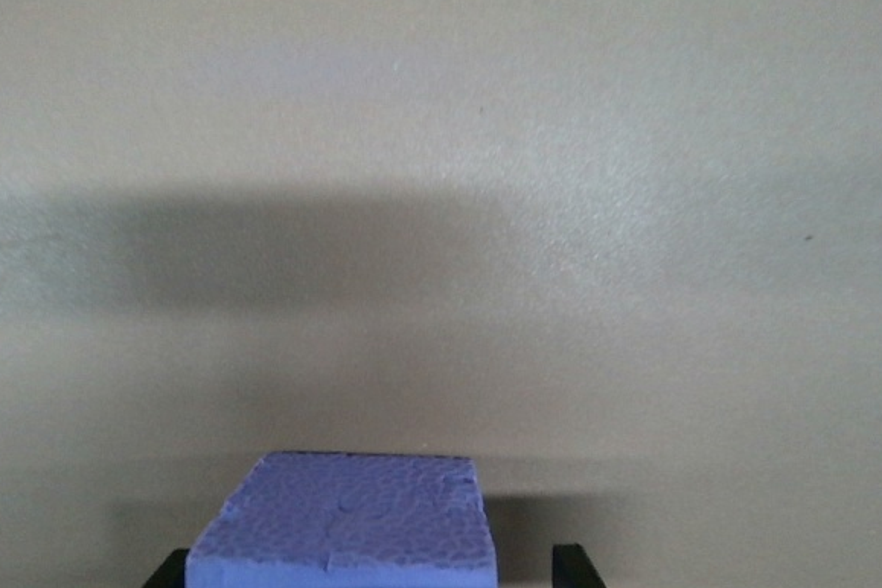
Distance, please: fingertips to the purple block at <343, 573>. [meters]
The straight-line distance between the gripper tips and the purple block at <343, 573> is 0.058 m.
